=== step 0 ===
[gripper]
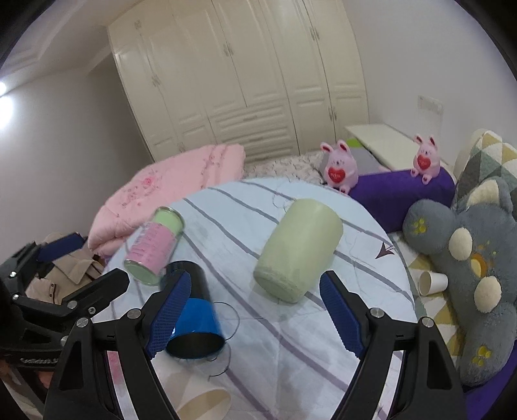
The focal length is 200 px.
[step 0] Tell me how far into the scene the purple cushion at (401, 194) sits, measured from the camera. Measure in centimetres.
Around 51.1 centimeters.
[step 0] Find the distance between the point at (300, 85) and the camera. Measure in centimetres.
Around 147.7 centimeters.
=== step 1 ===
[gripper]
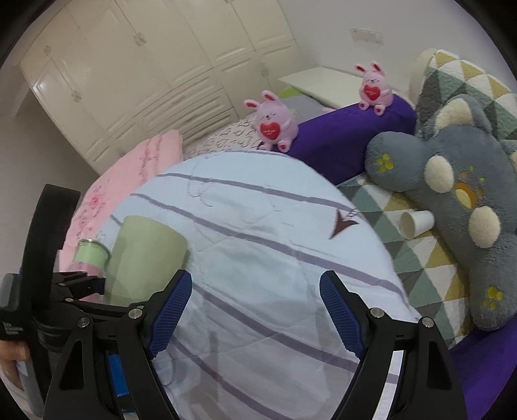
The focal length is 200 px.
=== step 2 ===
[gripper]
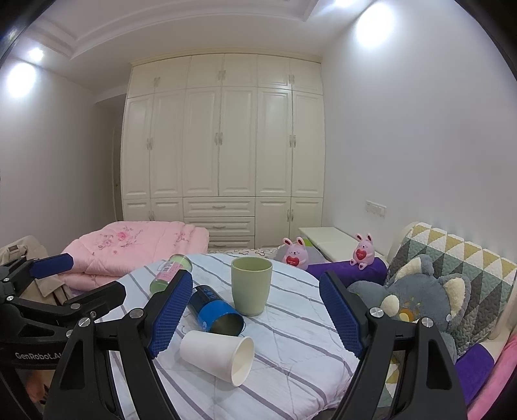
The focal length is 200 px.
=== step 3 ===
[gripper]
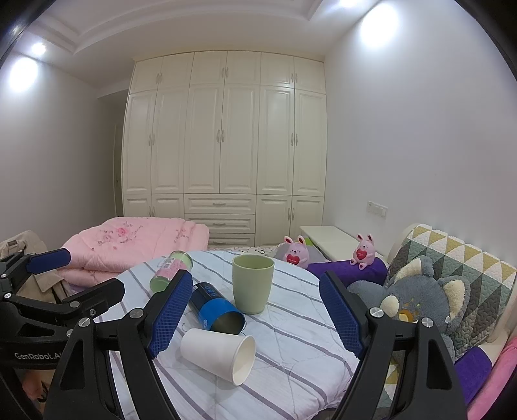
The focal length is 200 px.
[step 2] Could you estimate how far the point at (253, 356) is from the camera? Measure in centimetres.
Around 24.2 centimeters.
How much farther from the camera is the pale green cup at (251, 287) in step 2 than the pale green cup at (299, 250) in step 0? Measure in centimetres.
14.3 centimeters.
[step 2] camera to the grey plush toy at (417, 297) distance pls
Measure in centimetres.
Around 49.5 centimeters.
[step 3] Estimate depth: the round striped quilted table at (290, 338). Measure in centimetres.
Around 28.7 centimeters.
